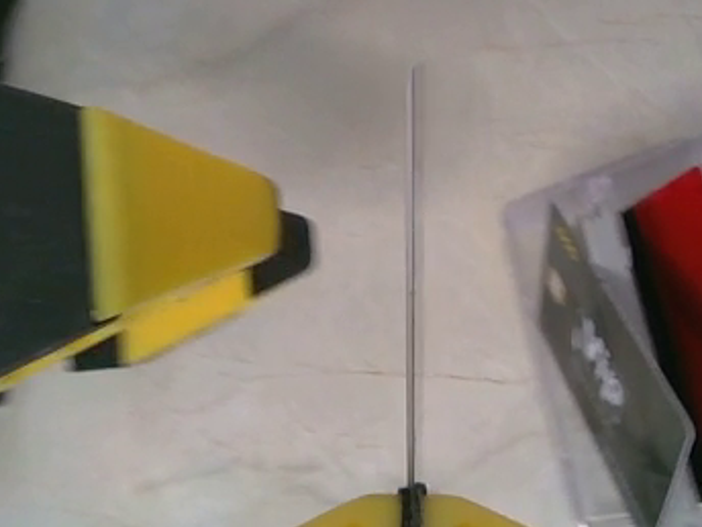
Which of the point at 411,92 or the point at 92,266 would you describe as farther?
the point at 411,92

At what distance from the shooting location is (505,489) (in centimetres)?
28.0

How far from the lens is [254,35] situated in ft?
1.156

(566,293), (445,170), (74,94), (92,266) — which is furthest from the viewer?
(74,94)

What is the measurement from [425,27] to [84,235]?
0.680 feet

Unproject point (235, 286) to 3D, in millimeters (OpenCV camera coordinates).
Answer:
(-32, 6, 225)

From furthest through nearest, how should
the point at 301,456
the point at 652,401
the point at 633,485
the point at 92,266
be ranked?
the point at 301,456, the point at 633,485, the point at 652,401, the point at 92,266

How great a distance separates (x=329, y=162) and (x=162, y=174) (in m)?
0.191

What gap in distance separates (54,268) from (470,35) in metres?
0.207

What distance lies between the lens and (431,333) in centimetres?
29.8

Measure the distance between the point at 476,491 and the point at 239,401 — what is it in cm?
11.2

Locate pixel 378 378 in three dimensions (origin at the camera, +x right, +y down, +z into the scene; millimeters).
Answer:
(11, 44, 310)

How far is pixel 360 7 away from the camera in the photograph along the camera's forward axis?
323mm

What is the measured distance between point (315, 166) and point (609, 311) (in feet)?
0.517

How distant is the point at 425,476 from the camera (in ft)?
0.973

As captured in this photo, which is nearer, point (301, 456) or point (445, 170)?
point (445, 170)

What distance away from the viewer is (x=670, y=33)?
25.6 cm

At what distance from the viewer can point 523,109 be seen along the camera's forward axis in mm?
283

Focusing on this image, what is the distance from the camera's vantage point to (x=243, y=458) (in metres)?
0.343

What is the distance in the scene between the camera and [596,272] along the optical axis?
0.209m

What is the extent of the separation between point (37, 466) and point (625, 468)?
310 millimetres

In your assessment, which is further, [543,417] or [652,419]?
[543,417]

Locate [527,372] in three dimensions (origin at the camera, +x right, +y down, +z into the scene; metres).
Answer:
(0.062, 0.038, 0.277)
